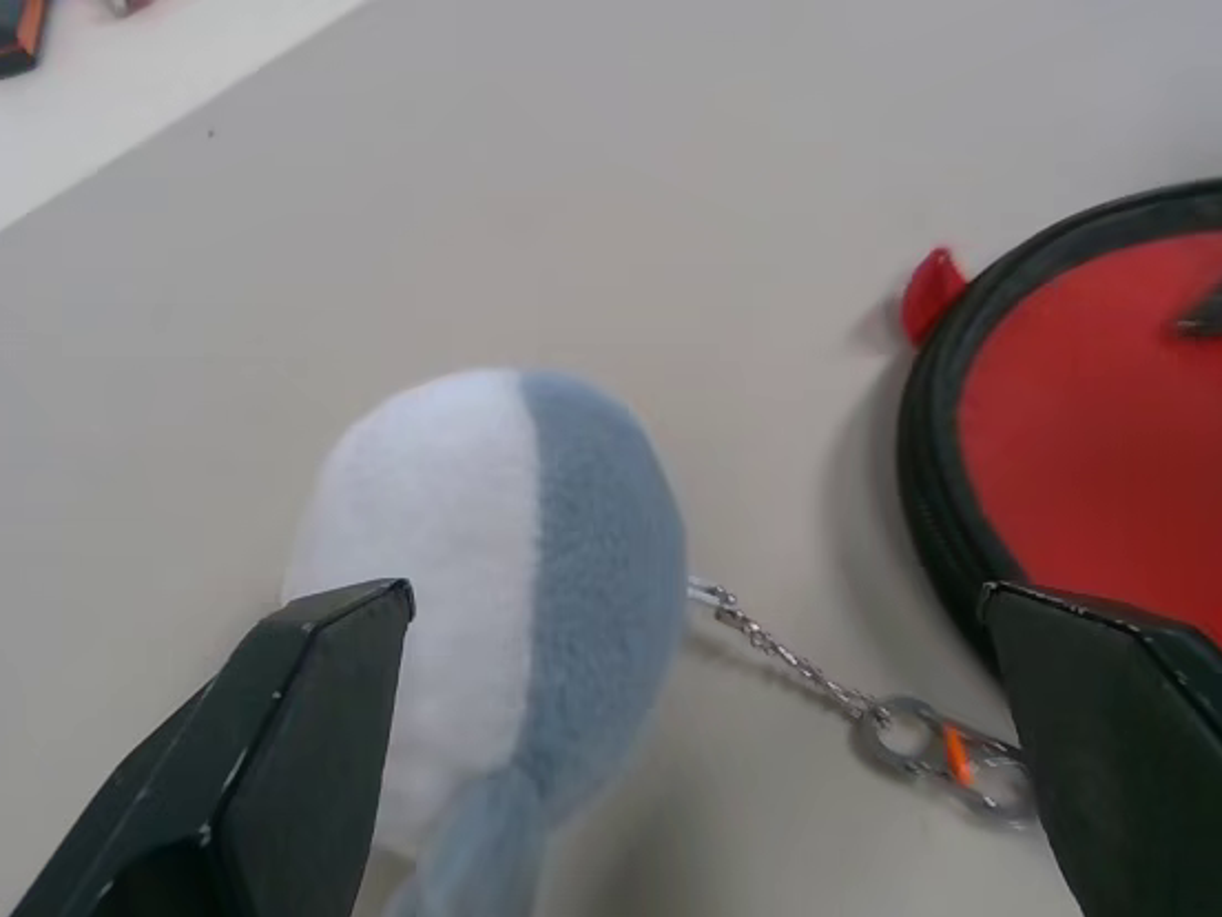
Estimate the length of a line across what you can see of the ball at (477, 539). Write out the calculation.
True size ≈ 7.4 cm
Opposite edges: (430, 380), (562, 824)
Size in the image = √((562 − 430)² + (824 − 380)²) = 463 px
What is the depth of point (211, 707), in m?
0.068
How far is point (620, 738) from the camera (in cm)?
13.1
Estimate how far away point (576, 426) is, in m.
0.138
